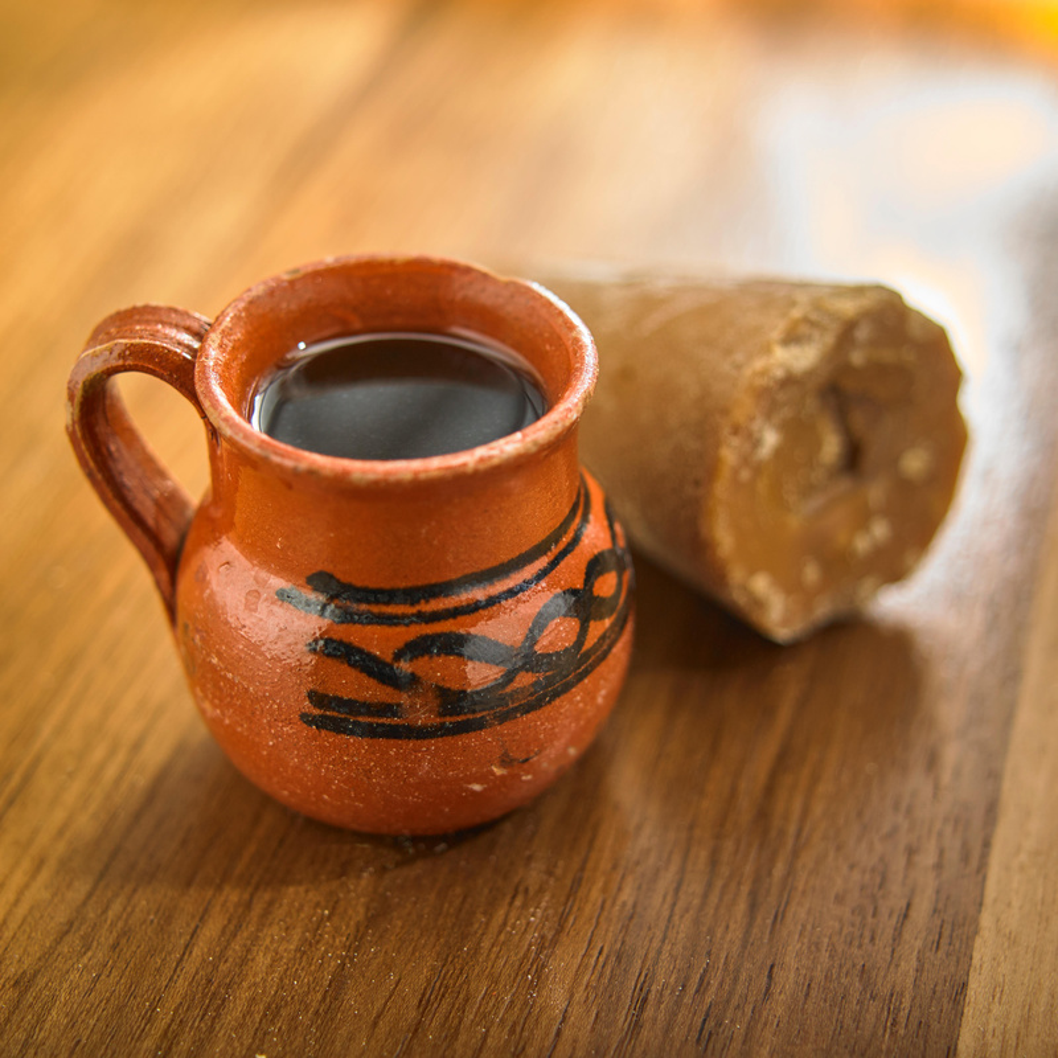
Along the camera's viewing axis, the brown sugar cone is 366 mm out.
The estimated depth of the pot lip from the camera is 286 mm.
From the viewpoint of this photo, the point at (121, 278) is 496 mm away.
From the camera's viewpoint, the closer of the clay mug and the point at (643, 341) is the clay mug.
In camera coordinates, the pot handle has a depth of 334 mm.
